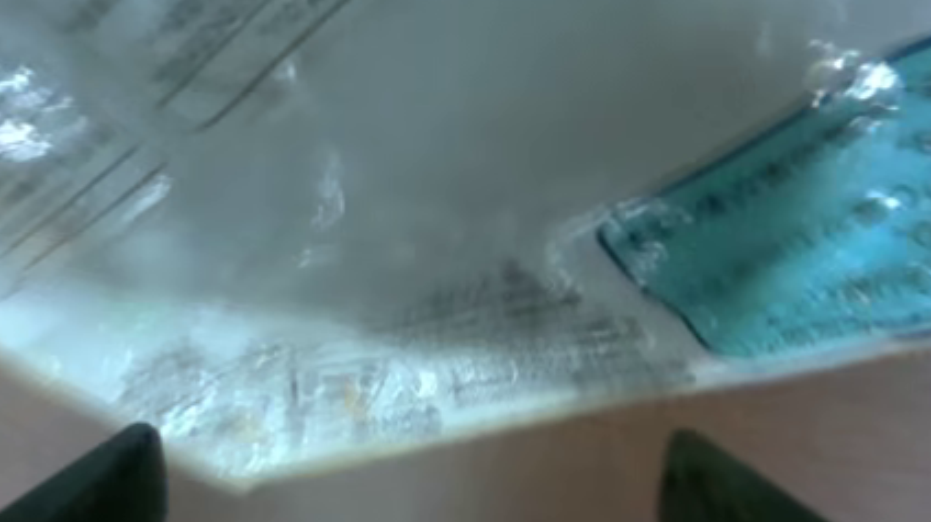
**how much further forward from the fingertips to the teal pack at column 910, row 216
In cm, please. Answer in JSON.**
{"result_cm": 1.5}

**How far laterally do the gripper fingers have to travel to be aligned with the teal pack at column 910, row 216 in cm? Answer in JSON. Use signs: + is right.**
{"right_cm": 6.8}

